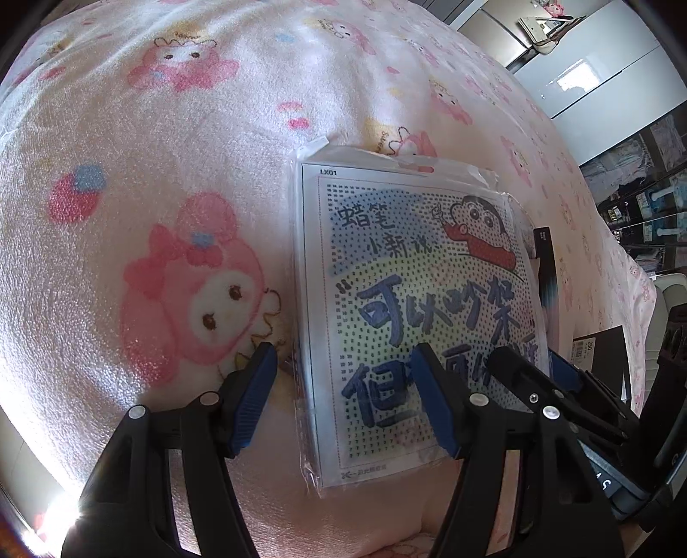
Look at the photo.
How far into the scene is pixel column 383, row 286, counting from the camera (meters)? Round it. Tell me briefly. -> The camera is separated from pixel column 383, row 286 by 0.13 m.
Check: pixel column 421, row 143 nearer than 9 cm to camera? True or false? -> false
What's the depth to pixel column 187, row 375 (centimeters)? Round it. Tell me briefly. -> Measured from the camera, pixel column 187, row 375 is 9 cm away.
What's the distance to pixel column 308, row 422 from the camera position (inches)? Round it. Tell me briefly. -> The z-distance from the camera to pixel column 308, row 422 is 4 in.
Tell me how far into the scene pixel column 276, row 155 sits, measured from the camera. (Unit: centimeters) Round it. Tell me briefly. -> Pixel column 276, row 155 sits 14 cm from the camera.
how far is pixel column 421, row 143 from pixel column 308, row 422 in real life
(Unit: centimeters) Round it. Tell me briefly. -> Taking depth into account, pixel column 308, row 422 and pixel column 421, row 143 are 23 cm apart.
